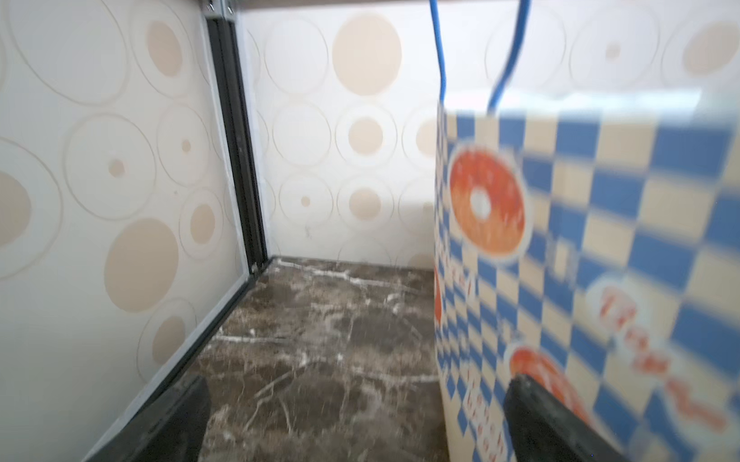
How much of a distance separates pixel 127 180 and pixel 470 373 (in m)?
0.381

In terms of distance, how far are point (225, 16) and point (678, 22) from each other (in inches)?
23.73

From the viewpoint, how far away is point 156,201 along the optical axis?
1.202ft

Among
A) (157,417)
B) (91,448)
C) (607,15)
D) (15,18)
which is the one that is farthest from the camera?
(607,15)

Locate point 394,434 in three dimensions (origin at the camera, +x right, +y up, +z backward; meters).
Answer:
(0.022, -0.178, -0.293)

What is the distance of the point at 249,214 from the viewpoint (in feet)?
1.777

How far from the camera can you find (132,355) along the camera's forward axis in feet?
1.142

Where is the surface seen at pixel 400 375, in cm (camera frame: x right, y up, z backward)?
(3.3, -15.1, -34.9)

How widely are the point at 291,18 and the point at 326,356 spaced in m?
0.449

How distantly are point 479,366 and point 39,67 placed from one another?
0.396 meters

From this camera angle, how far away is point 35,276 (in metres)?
0.246

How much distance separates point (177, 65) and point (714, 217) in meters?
0.492

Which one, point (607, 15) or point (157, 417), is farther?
point (607, 15)

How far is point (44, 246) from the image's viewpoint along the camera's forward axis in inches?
9.84

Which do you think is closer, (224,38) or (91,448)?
(91,448)

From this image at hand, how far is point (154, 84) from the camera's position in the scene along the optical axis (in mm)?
347

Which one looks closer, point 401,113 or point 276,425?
point 276,425

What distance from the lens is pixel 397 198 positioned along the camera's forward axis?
1.750 feet

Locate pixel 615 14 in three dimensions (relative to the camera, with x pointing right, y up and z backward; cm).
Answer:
(31.7, 26.4, -39.5)

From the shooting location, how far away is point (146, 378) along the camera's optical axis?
37.0 cm

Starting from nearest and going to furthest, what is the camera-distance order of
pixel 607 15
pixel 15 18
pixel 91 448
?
pixel 15 18 → pixel 91 448 → pixel 607 15

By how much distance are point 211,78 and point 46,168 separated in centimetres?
26.6

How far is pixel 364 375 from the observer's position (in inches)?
13.68
